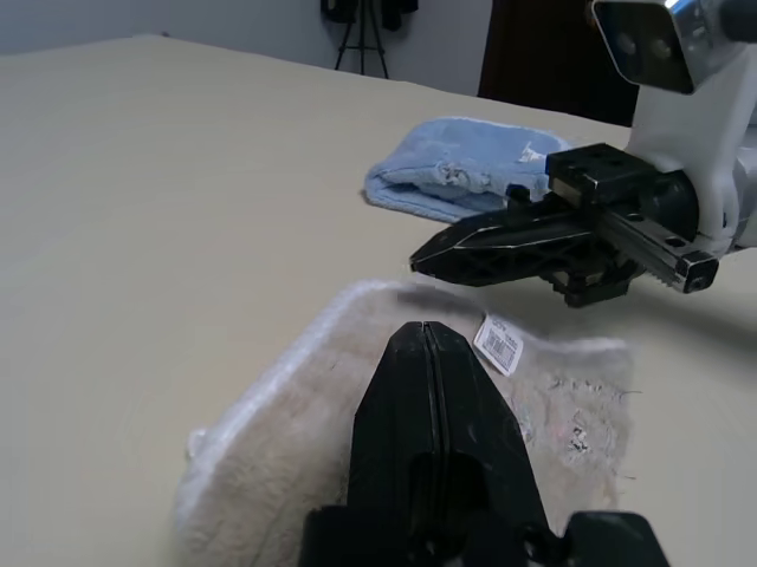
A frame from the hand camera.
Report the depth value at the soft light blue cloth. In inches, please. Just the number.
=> 14.6
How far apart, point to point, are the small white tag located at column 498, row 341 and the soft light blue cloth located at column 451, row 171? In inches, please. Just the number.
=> 6.5
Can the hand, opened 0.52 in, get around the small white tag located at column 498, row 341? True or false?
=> false
